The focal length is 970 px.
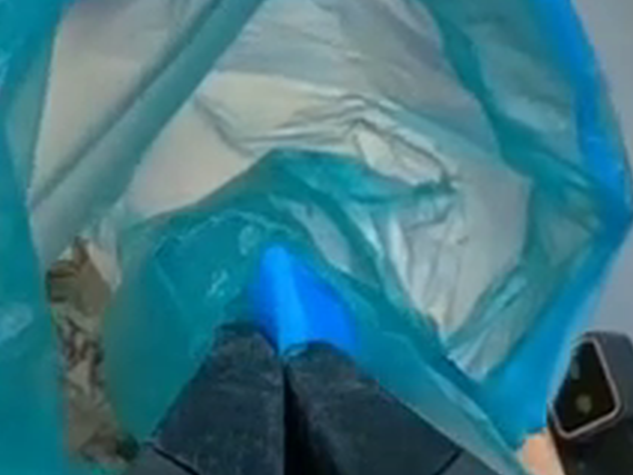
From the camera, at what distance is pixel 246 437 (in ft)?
0.254

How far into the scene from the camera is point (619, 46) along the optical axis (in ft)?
6.960

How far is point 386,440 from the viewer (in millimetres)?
78

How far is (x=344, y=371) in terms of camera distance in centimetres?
9.4

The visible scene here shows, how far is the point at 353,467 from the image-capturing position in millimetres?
75

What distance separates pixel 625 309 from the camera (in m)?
1.686

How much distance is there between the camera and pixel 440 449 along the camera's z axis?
0.078 m
